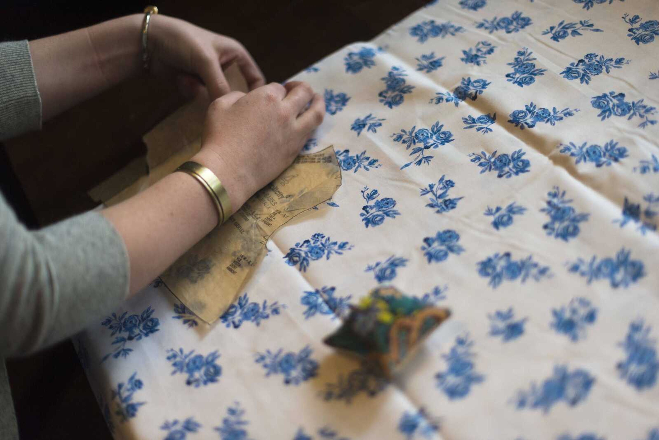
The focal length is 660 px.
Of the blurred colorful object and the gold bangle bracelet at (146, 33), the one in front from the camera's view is the blurred colorful object.
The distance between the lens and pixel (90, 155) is eighty-eight centimetres.
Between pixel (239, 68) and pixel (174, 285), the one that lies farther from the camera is pixel (239, 68).
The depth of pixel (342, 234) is fifty-four centimetres.
